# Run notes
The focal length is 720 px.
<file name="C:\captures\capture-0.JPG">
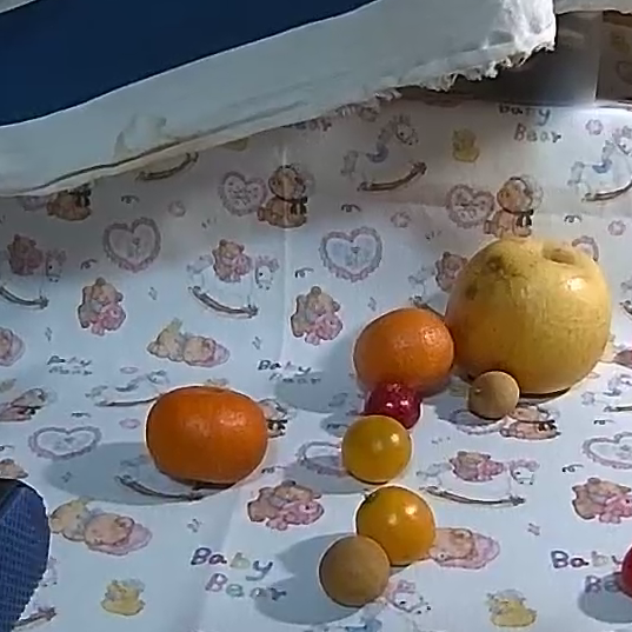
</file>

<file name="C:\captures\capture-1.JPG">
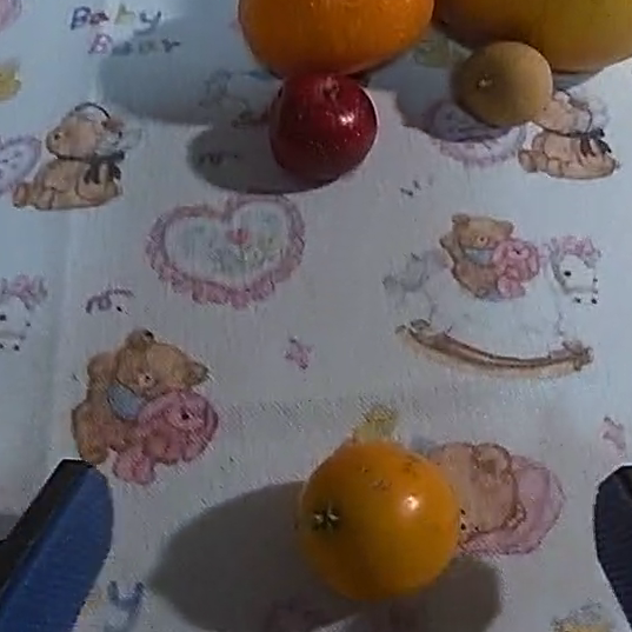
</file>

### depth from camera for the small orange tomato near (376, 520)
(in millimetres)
109

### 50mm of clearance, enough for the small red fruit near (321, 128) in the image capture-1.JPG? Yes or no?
Yes

